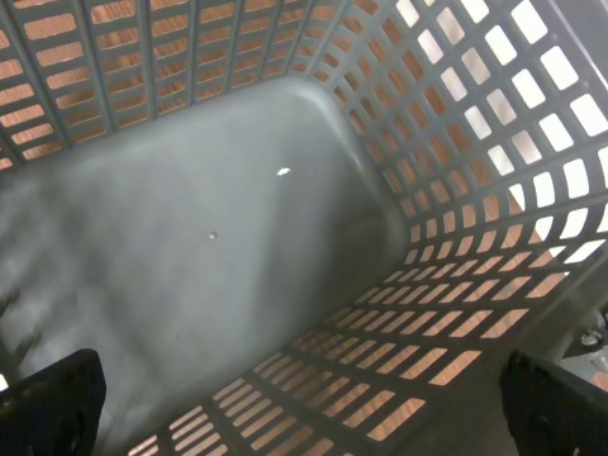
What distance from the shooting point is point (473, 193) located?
0.37 meters

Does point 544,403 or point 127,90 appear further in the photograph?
point 127,90

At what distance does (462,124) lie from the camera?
0.34 meters

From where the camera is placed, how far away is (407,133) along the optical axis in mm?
397

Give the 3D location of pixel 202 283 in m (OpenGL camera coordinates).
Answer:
(-0.095, -0.051, -0.381)

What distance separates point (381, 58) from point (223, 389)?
1.076 ft

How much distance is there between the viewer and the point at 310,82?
1.502ft

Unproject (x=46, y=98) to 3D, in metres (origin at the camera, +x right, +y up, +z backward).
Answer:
(-0.187, 0.094, -0.294)

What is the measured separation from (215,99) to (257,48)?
0.07 meters

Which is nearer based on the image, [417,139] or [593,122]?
[593,122]

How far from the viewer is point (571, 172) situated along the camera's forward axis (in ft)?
0.93

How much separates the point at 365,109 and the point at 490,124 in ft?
0.46

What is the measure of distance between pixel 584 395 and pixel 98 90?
1.147 ft

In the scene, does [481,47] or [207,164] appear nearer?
[481,47]

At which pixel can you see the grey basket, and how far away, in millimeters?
(499, 190), 346 millimeters

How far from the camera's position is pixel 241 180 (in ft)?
1.37

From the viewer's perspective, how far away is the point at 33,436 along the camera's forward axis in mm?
77

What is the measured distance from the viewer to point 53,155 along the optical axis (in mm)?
355
